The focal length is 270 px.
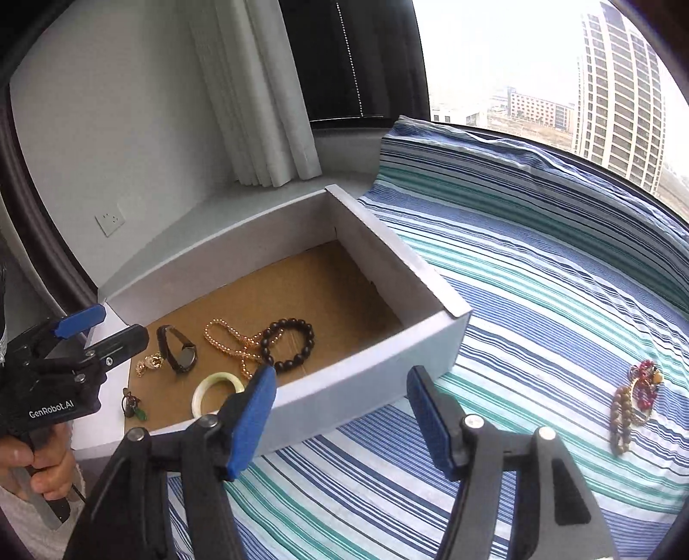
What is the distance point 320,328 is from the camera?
0.331 metres

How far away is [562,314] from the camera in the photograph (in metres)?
0.269

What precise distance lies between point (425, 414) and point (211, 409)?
276 millimetres

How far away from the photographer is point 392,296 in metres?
0.312

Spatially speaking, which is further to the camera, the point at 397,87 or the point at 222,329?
the point at 397,87

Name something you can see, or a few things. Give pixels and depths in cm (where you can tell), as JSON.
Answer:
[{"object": "brown bead bracelet", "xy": [620, 412]}, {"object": "red ornament", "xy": [644, 384]}, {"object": "watch", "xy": [179, 351], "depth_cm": 34.4}, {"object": "striped cloth", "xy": [537, 275], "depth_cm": 32.3}]

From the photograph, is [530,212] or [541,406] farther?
[530,212]

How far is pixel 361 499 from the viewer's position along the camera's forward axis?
18.8 cm

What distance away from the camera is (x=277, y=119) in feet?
1.949

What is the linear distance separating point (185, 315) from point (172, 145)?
0.660 meters

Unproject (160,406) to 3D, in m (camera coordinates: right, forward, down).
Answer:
(-0.250, 0.280, 0.153)

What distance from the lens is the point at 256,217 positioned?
0.379m

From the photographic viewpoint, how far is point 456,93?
47.6 centimetres

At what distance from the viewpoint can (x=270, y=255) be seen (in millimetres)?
433

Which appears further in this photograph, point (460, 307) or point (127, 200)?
point (127, 200)

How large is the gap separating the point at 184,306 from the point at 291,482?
0.352 metres

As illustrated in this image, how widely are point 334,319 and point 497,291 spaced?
0.226 metres

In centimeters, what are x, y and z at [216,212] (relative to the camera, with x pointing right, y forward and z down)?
(-37.1, 69.4, -24.8)
